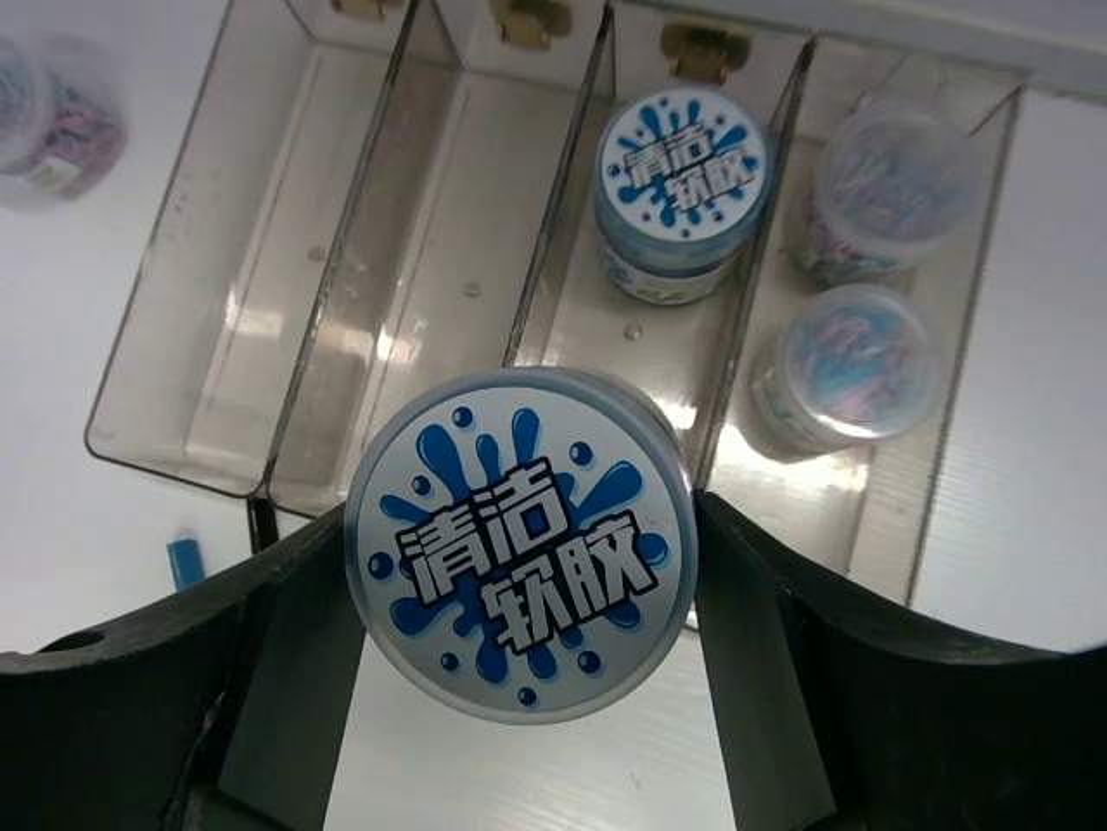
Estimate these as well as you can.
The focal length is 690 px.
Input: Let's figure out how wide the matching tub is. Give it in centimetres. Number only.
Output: 6.0
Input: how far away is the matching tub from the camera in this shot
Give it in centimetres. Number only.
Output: 24.3
